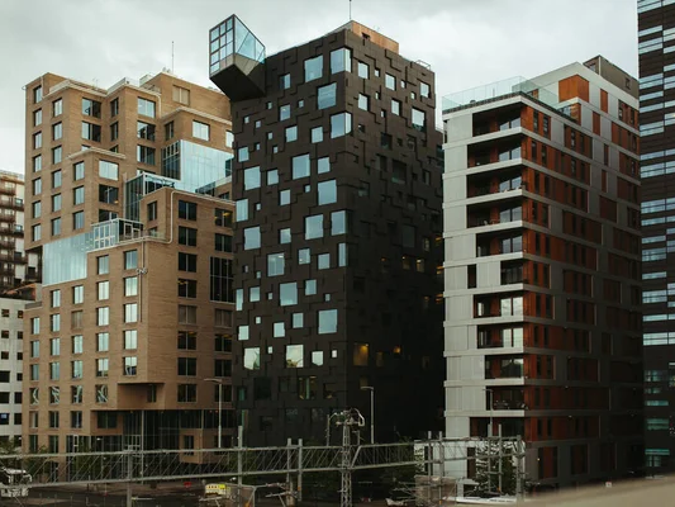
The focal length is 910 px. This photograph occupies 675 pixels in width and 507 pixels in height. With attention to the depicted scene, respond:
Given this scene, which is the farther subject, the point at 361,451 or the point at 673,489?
the point at 361,451

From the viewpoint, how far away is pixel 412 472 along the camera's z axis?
7899 cm

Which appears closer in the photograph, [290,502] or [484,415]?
[290,502]

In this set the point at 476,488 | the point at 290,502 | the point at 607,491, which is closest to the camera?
the point at 607,491

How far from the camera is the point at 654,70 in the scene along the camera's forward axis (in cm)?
7750

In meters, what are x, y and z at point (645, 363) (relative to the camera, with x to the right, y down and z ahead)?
(25.21, 8.98, 74.85)

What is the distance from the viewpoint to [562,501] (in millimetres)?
2840

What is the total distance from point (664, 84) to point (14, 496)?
213ft

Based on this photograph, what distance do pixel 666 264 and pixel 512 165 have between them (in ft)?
50.1

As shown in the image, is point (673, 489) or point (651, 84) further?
point (651, 84)

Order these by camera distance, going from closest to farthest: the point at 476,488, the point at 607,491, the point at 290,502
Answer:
the point at 607,491, the point at 290,502, the point at 476,488

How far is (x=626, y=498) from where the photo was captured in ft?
10.2

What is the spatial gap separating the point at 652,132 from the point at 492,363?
2395cm

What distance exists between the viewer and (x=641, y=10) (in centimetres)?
7887

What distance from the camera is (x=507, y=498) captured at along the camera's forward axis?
178 feet

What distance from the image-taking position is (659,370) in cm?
7399

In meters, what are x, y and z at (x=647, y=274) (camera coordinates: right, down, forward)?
(26.02, 1.75, 76.61)

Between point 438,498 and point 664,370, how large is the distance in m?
23.7

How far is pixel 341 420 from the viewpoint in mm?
78078

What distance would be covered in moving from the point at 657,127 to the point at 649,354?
19.0 m

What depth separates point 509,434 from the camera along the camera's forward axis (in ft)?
255

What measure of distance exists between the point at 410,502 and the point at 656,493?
252ft

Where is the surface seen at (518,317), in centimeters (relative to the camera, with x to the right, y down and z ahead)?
(1555, 549, 7826)
